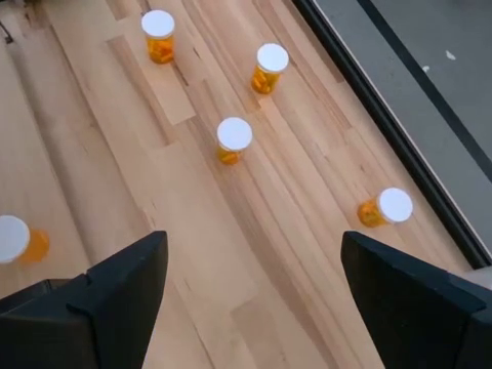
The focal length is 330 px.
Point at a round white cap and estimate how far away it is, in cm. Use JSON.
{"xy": [158, 21], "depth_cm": 46.2}
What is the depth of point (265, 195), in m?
0.477
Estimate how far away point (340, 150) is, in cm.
51.1
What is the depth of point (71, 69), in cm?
50.0
